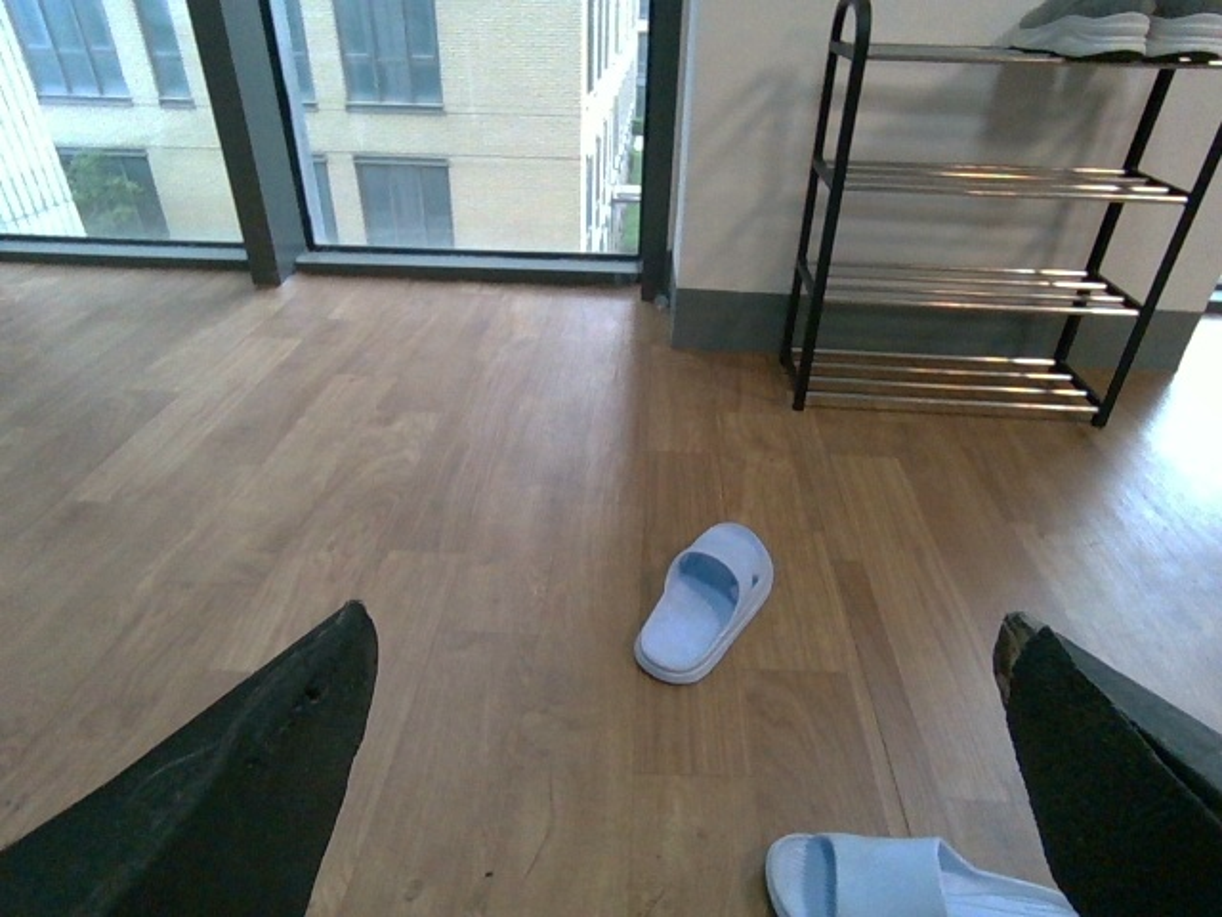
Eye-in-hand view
Query: Planning a pinch grasp on the light blue slide sandal at (718, 581): how wide is it, in millimeters?
Result: 95
Query: Please give distance of the light blue slide sandal at (718, 581) from the rack at (837, 377). In millimeters, please.
Result: 644
